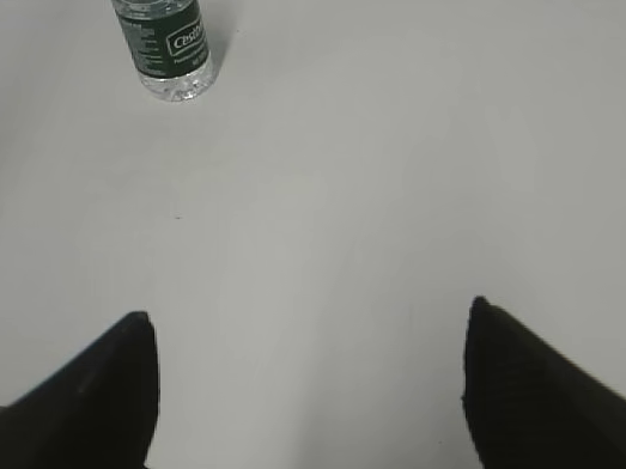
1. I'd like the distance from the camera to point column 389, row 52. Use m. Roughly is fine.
0.51 m
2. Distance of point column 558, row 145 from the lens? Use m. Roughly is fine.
0.44 m
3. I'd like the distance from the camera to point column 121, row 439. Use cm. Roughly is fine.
10 cm
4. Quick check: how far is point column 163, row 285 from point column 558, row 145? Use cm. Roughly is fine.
31 cm
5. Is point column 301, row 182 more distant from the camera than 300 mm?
yes
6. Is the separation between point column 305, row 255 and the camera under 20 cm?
no
